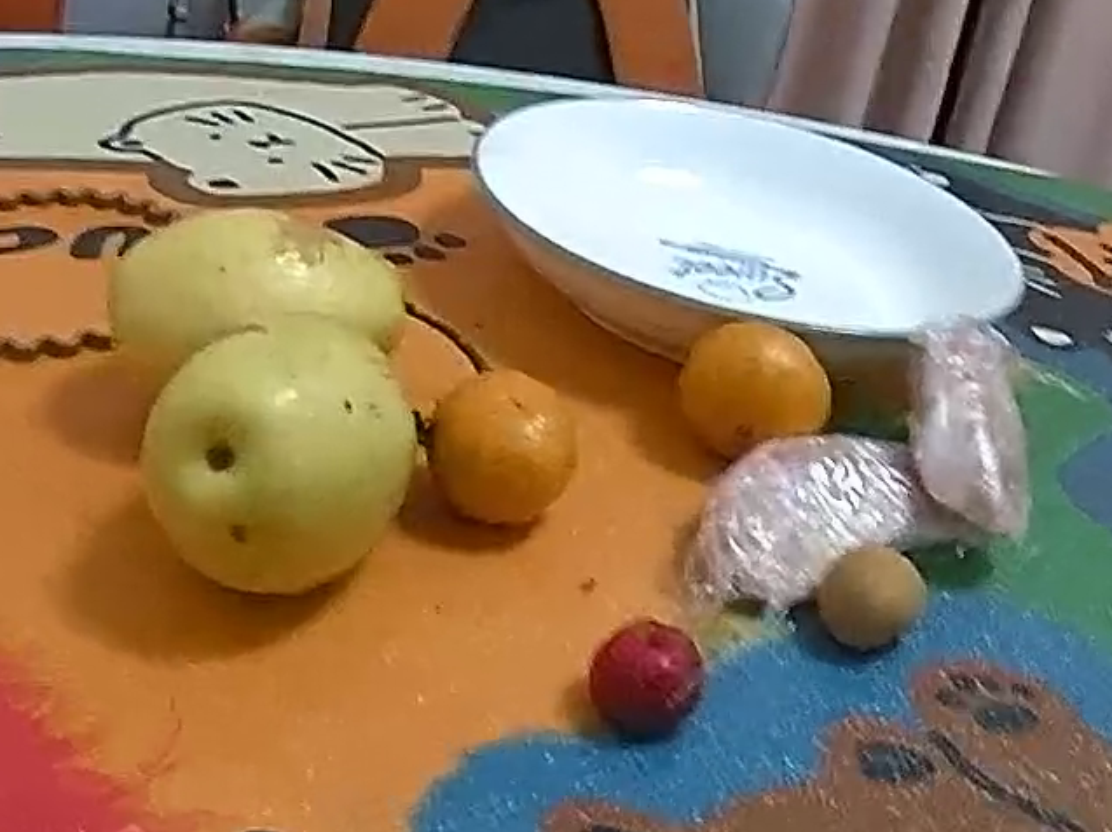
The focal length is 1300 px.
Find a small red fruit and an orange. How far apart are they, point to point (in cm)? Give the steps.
Small red fruit: pixel (648, 675), depth ≈ 28.2 cm
Orange: pixel (755, 384), depth ≈ 37.1 cm
Difference across the image ≈ 7.8 cm
Depth difference = 37.1 − 28.2 = 8.9 cm
Straight-line distance = √(difference across the image² + depth difference²) = √(7.8² + 8.9²) = 11.8 cm
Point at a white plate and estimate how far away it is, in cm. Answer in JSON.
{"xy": [667, 218], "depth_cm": 51.4}
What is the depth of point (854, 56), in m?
1.768
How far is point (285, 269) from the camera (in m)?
0.314
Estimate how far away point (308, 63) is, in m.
0.623
